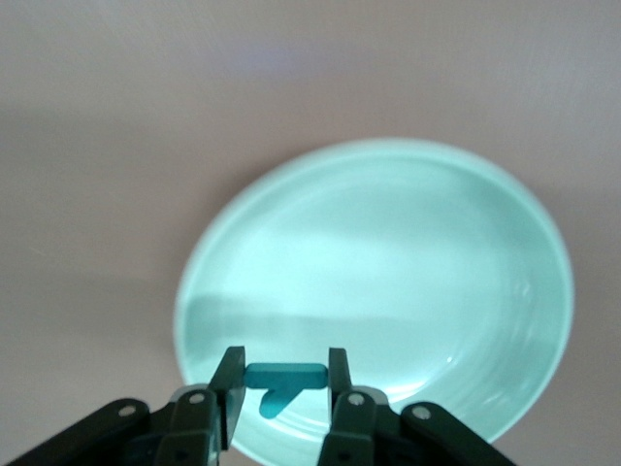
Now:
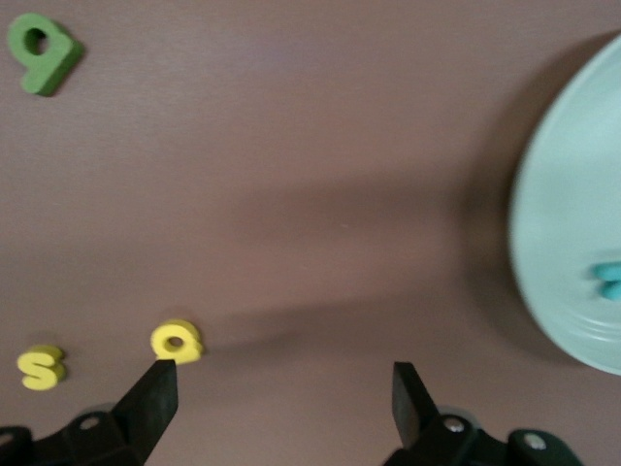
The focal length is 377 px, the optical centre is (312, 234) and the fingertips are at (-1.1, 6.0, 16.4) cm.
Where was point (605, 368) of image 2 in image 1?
[260, 459]
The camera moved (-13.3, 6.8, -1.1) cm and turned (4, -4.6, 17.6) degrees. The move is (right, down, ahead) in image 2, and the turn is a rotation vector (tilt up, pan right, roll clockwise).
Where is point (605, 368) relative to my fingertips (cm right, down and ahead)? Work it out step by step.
Same point in image 1: (260, 459)
Lens distortion: small
Without the rotation = (260, 459) rotated by (-4, 4.6, -17.6) degrees = (366, 497)
Disparity in x = 366 − 605 = -239 px
Pixels from centre = 366 − 312 = 54 px
Depth = (focal length × move right − pixels from centre × move ahead) ÷ disparity = (377 × (-13.3) − 54 × (-1.1)) ÷ (-239) = (-5014.1 − (-59.4)) ÷ (-239) = -4954.7 ÷ (-239) = 20.7 cm
Right of the camera ≈ 16.3 cm
Down from the camera ≈ 7.5 cm
Offset = (right, down, depth) − fingertips = (16.3, 7.5, 20.7) − (-1.1, 6.0, 16.4) = (17.4, 1.5, 4.3) cm
Between the fingers? no
